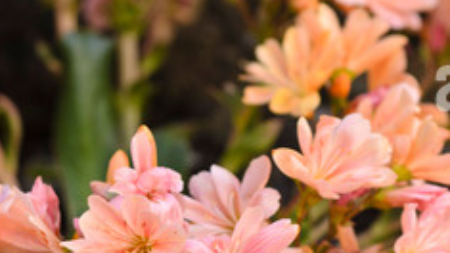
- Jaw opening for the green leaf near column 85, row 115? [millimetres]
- 17 mm
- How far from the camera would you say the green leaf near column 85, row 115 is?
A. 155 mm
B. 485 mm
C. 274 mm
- B. 485 mm
